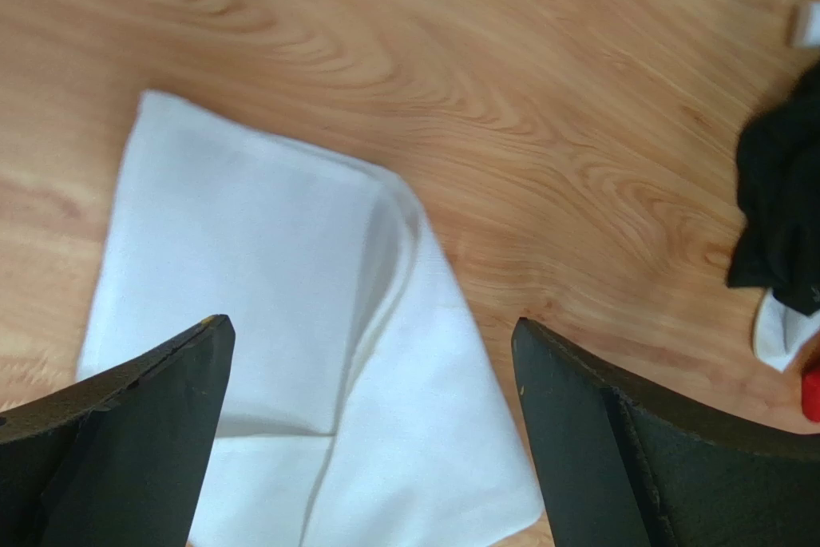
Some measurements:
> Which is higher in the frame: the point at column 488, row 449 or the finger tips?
the finger tips
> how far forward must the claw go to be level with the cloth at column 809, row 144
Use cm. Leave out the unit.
23.9
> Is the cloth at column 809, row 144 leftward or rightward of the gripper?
right
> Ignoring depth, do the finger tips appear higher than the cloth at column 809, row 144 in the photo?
no
